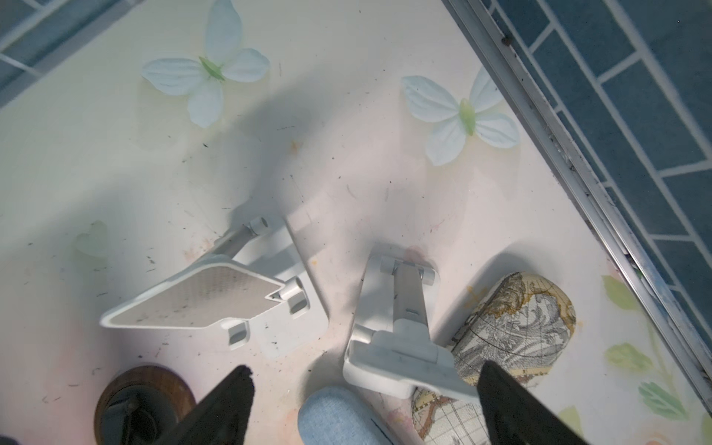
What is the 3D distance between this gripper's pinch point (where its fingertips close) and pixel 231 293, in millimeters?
92

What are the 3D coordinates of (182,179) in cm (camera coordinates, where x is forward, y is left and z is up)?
(23.5, 16.9, 4.7)

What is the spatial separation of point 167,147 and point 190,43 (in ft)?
0.31

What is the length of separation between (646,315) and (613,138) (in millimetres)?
154

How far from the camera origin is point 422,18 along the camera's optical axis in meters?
0.23

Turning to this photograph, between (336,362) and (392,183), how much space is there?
0.16 metres

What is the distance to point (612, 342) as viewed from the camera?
0.23m

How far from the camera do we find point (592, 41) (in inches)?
8.17

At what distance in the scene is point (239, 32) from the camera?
236 mm

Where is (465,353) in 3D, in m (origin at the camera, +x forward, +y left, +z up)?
(0.200, -0.082, -0.089)

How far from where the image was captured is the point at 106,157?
0.778 ft

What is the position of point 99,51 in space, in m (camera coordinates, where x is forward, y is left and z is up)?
(0.238, 0.249, 0.161)

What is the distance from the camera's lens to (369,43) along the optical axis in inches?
9.19

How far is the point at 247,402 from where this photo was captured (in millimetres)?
88

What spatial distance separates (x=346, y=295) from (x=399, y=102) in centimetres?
17.4

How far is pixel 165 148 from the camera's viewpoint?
0.24 meters

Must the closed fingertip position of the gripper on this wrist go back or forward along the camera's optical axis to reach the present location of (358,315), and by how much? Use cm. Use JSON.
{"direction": "forward", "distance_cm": 13.2}

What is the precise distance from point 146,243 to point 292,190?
145 mm

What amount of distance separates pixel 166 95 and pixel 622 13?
377mm

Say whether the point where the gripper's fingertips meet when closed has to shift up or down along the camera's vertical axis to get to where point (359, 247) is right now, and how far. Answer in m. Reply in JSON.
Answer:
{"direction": "up", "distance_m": 0.038}

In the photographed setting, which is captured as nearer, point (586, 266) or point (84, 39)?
point (586, 266)

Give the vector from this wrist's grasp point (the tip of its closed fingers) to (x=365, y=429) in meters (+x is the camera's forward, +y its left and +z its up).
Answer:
(0.102, -0.003, -0.093)

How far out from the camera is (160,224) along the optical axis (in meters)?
0.23
